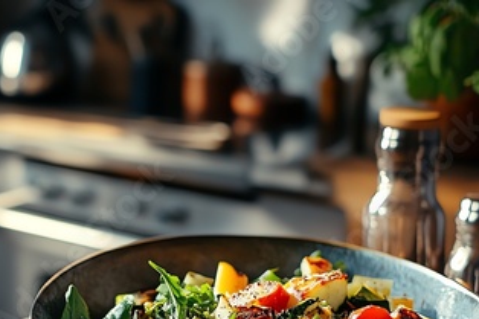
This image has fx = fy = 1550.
For this image, determine the depth of the glass pepper shaker at (408, 188). Use cm. Round it. Just the number.
=> 120
